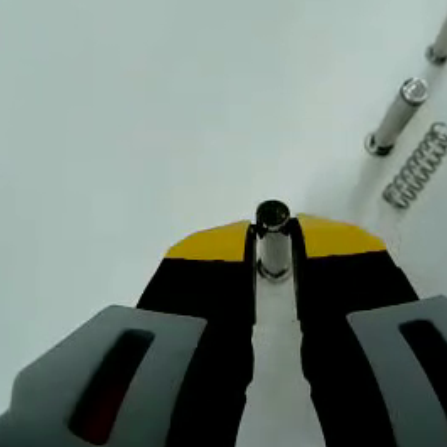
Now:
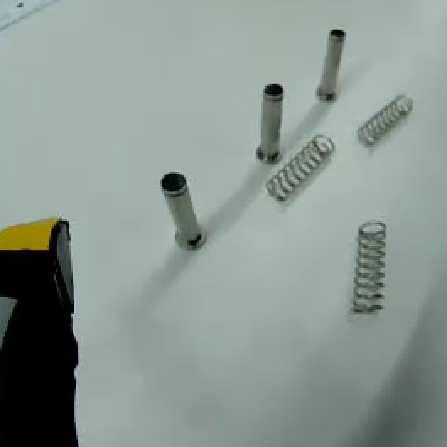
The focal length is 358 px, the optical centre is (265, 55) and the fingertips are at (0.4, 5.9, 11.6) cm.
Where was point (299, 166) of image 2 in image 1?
[420, 164]
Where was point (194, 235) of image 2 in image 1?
[279, 269]
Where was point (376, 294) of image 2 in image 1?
out of view
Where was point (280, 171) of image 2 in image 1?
[400, 172]
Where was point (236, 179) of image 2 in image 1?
[348, 183]
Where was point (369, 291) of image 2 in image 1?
out of view
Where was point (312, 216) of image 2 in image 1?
[429, 225]
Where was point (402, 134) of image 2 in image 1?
out of view
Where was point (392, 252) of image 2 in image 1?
out of view
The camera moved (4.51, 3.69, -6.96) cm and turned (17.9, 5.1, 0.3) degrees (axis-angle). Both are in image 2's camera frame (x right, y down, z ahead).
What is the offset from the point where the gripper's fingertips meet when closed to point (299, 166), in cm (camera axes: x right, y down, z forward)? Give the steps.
Same point in image 1: (420, 164)
Lens distortion: large, but it mostly cancels out here
Corrected for the turn = (420, 164) rotated by (-17.9, -5.1, -0.3) degrees = (406, 296)
Disparity in y = 296 - 166 = 130 px
Pixels from centre = 296 - 55 = 241 px
Depth = (focal length * move down - pixels from centre * move ahead) / disparity = (358 * 3.69 - 241 * (-6.96)) / 130 = (1321.02 - (-1677.36)) / 130 = 2998.38 / 130 = 23.1 cm
Right of the camera: about 2.3 cm
Down from the camera: about 7.4 cm
Offset = (right, down, depth) - fingertips = (2.3, 7.4, 23.1) - (0.4, 5.9, 11.6) = (1.9, 1.5, 11.5) cm
Between the fingers? no
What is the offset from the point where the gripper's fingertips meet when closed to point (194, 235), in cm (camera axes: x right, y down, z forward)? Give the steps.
Same point in image 1: (279, 269)
Lens distortion: large, but it mostly cancels out here
Corrected for the turn = (279, 269) rotated by (-17.9, -5.1, -0.3) degrees = (248, 464)
Disparity in y = 464 - 235 = 229 px
Pixels from centre = 464 - 55 = 409 px
Depth = (focal length * move down - pixels from centre * move ahead) / disparity = (358 * 3.69 - 409 * (-6.96)) / 229 = (1321.02 - (-2846.64)) / 229 = 4167.66 / 229 = 18.2 cm
Right of the camera: about -4.0 cm
Down from the camera: about 10.2 cm
Offset = (right, down, depth) - fingertips = (-4.0, 10.2, 18.2) - (0.4, 5.9, 11.6) = (-4.4, 4.3, 6.6) cm
Between the fingers? no
